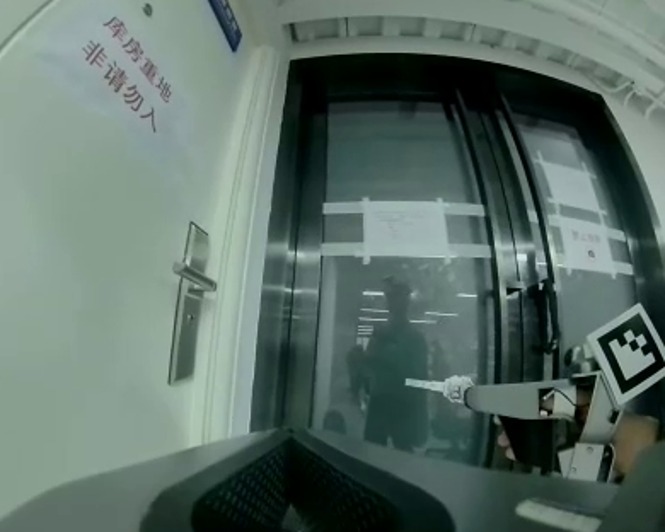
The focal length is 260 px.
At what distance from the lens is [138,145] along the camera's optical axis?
32.7 cm

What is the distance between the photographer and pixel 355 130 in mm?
1185

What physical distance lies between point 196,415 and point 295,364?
1.479 ft

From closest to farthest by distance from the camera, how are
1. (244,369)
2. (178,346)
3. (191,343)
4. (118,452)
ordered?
(118,452)
(178,346)
(191,343)
(244,369)

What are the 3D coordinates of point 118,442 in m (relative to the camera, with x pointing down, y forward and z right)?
(0.259, 0.244, -0.315)

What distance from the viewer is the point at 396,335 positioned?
0.892 metres

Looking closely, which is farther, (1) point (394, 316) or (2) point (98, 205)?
(1) point (394, 316)

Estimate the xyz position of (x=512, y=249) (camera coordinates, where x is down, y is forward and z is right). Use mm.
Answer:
(-79, 930, 697)

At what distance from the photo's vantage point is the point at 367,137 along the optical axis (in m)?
1.168

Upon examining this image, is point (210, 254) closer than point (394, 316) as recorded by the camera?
Yes

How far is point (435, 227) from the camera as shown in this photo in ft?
3.289

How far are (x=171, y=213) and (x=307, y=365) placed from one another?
67.0cm

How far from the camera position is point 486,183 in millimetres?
995

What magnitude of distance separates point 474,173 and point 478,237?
0.313 metres

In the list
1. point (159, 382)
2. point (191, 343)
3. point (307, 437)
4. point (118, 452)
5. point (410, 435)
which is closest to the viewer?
point (307, 437)

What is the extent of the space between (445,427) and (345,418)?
0.365m

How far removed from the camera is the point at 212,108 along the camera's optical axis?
54.4 centimetres

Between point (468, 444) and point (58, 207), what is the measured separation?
3.994 ft

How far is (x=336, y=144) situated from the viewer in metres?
1.162

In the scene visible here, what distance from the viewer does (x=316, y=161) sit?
44.23 inches

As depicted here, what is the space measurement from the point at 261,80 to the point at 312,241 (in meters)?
0.604

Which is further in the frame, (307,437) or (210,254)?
(210,254)

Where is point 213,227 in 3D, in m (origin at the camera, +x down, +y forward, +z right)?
(-0.097, 0.565, -0.275)
